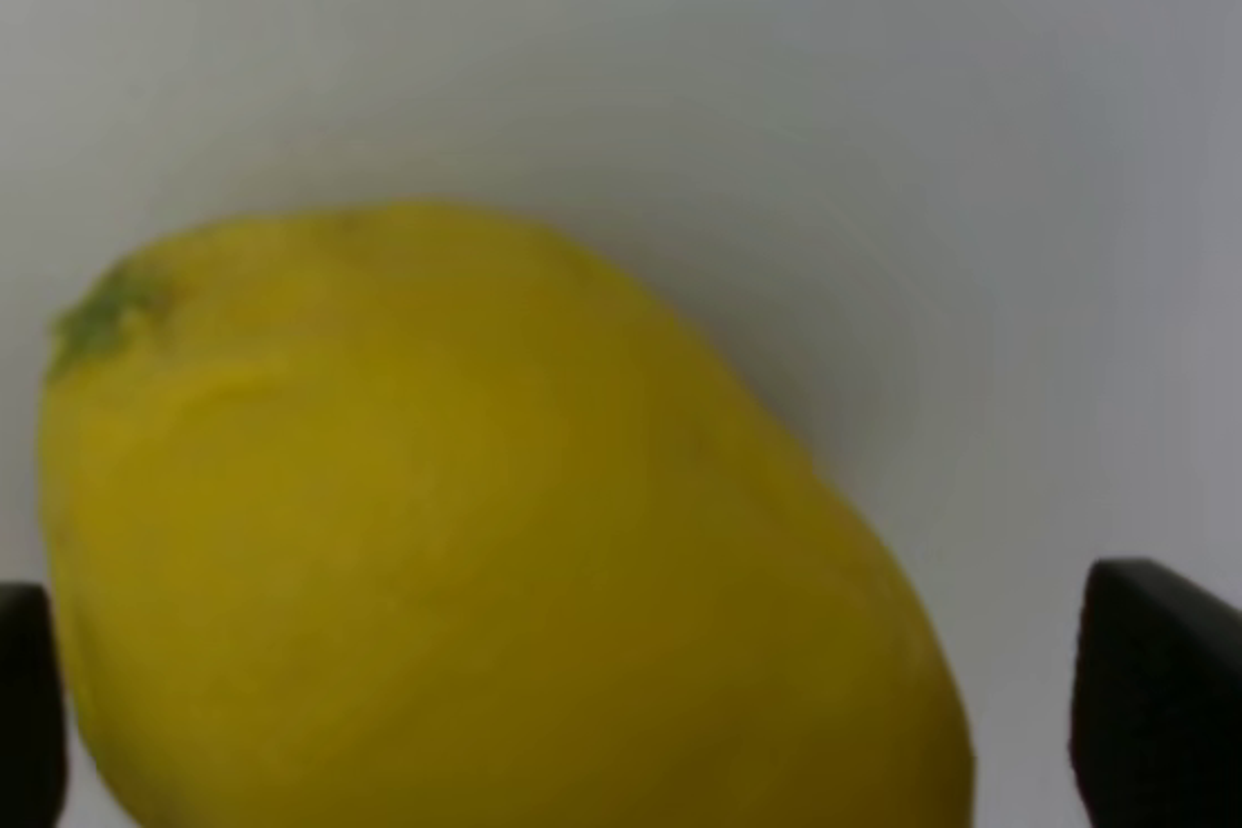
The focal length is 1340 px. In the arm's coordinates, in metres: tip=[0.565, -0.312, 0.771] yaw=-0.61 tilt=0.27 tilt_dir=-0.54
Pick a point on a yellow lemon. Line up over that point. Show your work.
Yellow lemon: at (433, 538)
Where the gripper would land: (578, 647)
Error right in the picture ≈ -0.015 m
Error up in the picture ≈ 0.024 m
Picture right, in the arm's axes = (cos(yaw), sin(yaw)) = (cos(-0.61), sin(-0.61)) = (0.820, -0.573)
Picture up, in the arm's axes = (-sin(yaw), cos(yaw)) = (0.573, 0.820)
Move = error right × picture right + error up × picture up = -0.015 × (0.820, -0.573) + 0.024 × (0.573, 0.820) = (0.001, 0.028) m
Target = tip + move = (0.565, -0.312) + (0.001, 0.028) = (0.566, -0.284) m
Distance to move = √(0.001² + 0.028²) = 0.028 m
Already lined up (within 0.02 m)? 0.028 ≥ 0.02, so no
